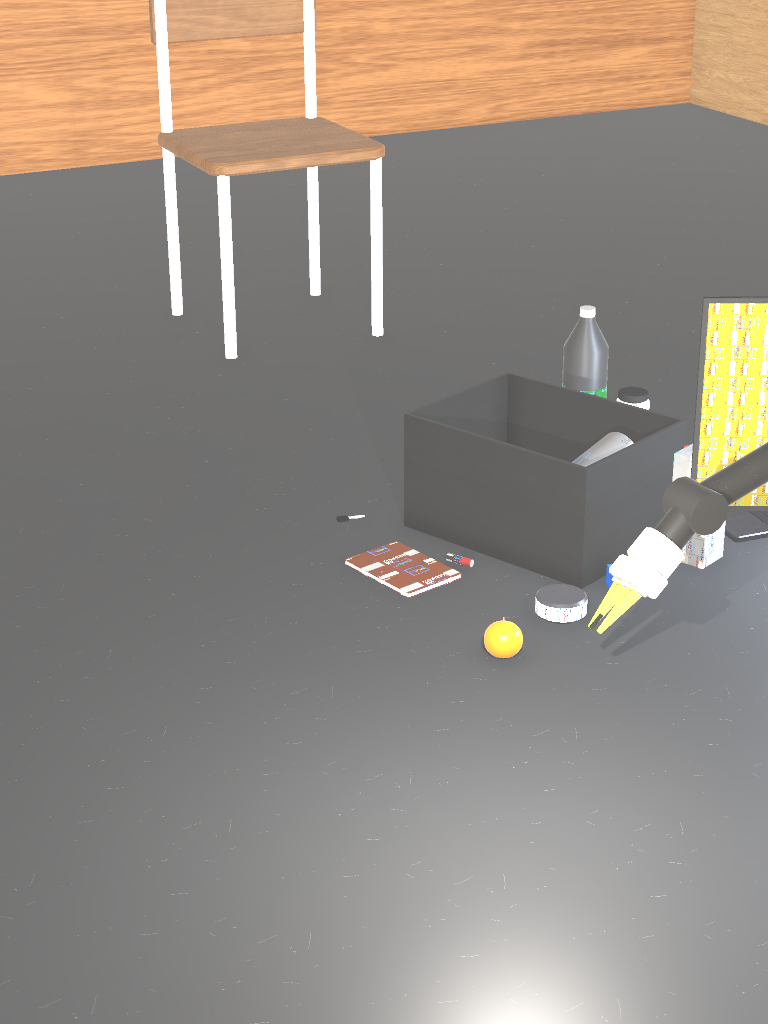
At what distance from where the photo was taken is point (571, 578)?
116.53 inches

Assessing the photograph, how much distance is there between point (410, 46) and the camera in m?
6.31

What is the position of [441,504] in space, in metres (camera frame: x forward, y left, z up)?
(3.115, -0.103, 0.013)

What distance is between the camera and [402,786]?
2.40 m

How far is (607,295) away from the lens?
4.52 meters

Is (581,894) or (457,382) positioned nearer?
(581,894)

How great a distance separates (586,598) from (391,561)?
0.37m

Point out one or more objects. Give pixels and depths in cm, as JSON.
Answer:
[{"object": "can", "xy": [561, 603], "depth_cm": 282.6}]

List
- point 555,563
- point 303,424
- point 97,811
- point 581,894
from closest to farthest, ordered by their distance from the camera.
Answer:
point 581,894
point 97,811
point 555,563
point 303,424

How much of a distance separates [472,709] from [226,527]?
0.79 metres

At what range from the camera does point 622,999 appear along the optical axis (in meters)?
1.99

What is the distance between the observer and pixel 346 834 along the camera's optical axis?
90.26 inches

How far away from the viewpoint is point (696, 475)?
2.91 meters

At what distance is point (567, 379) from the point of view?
340.9 cm

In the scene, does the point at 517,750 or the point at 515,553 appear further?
the point at 515,553

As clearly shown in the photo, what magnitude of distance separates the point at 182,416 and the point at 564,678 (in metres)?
1.35

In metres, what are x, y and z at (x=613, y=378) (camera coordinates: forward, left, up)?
(3.928, -0.518, 0.302)

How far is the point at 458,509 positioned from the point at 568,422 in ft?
1.00
